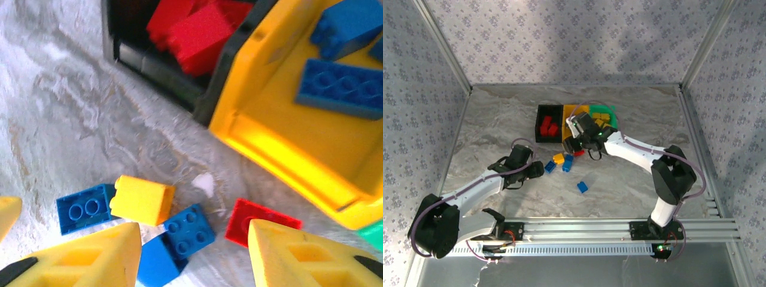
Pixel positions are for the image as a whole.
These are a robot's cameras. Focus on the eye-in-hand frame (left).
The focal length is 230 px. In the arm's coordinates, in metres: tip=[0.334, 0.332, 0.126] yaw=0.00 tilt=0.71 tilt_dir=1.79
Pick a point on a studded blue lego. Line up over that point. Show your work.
Studded blue lego: at (188, 230)
Where the gripper would land: (218, 216)
Offset right in the image ≈ -0.022 m
Offset up in the image ≈ -0.009 m
Image right, in the arm's axes = (cos(yaw), sin(yaw)) = (cos(0.00), sin(0.00)) = (1.000, 0.000)
Image up, in the arm's axes = (-sin(yaw), cos(yaw)) = (0.000, 1.000)
Move = offset right · image right + offset up · image up = -0.022 · (1.000, 0.000) + (-0.009) · (0.000, 1.000) = (-0.022, -0.009) m
New position = tip + move = (0.334, 0.332) + (-0.022, -0.009) = (0.312, 0.323) m
Length of the move = √((-0.022)² + (-0.009)²) = 0.024 m
Lined up before moving (within 0.02 m)? 0.024 ≥ 0.02, so no
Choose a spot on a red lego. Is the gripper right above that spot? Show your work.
Red lego: at (240, 220)
Where the gripper would land: (218, 216)
Offset right in the image ≈ 0.018 m
Offset up in the image ≈ -0.002 m
Image right, in the arm's axes = (cos(yaw), sin(yaw)) = (cos(0.00), sin(0.00)) = (1.000, 0.000)
Image up, in the arm's axes = (-sin(yaw), cos(yaw)) = (0.000, 1.000)
Move = offset right · image right + offset up · image up = 0.018 · (1.000, 0.000) + (-0.002) · (0.000, 1.000) = (0.018, -0.002) m
New position = tip + move = (0.334, 0.332) + (0.018, -0.002) = (0.352, 0.330) m
Length of the move = √(0.018² + (-0.002)²) = 0.018 m
Lined up (within 0.02 m)? 0.018 < 0.02, so yes
